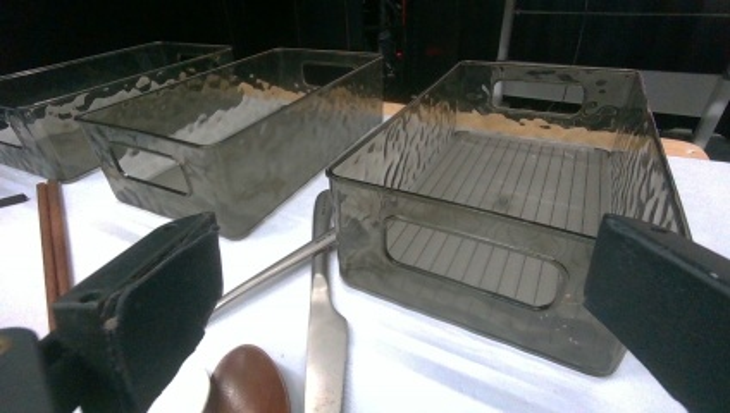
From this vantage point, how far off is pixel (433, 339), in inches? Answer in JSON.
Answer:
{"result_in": 7.7}
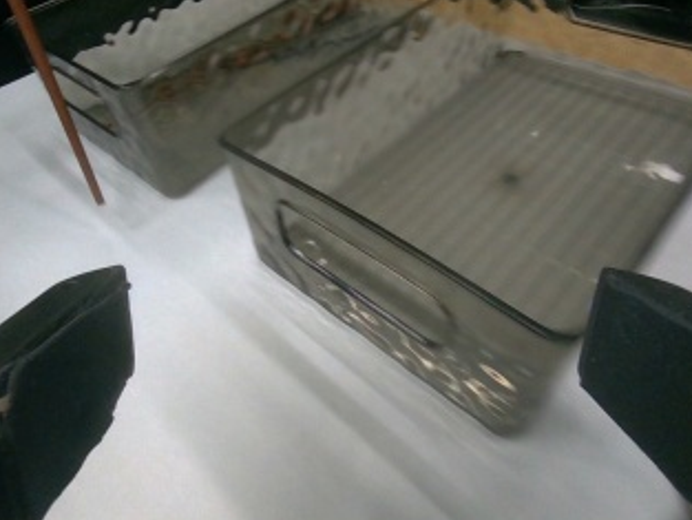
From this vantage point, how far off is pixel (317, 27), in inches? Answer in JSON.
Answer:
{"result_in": 12.0}
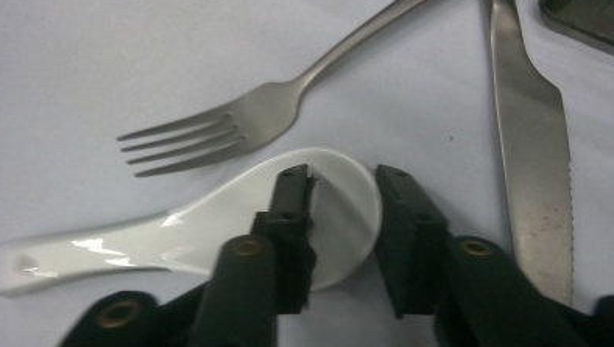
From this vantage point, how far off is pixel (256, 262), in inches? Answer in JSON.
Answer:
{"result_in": 2.5}
